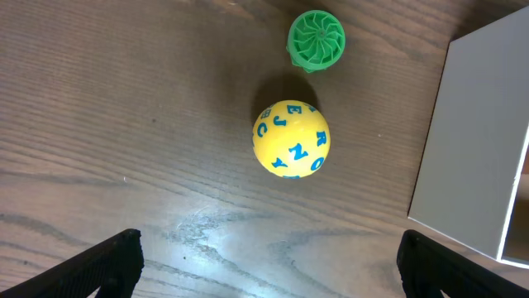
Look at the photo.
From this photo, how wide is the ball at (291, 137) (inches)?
2.4 inches or so.
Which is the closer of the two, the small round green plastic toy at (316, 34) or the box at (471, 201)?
the box
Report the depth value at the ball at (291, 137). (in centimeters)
Somewhere near 20.0 centimeters.
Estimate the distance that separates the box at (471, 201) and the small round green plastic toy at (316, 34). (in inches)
Somewhere around 7.2 inches.
